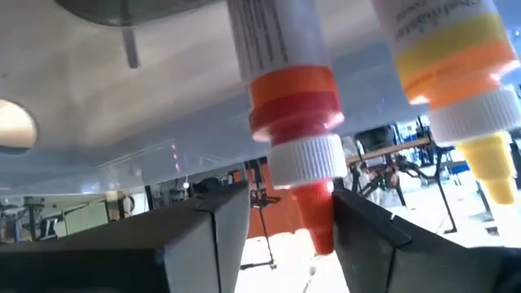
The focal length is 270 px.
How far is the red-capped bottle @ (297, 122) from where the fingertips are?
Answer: Approx. 3 centimetres
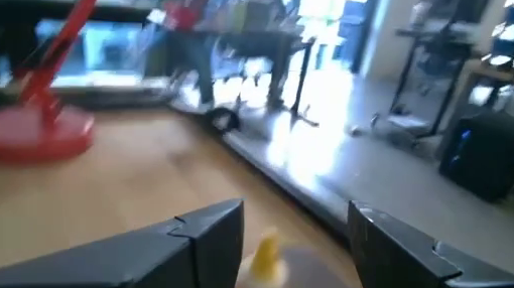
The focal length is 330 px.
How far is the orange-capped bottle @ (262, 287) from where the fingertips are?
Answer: Approx. 8 centimetres
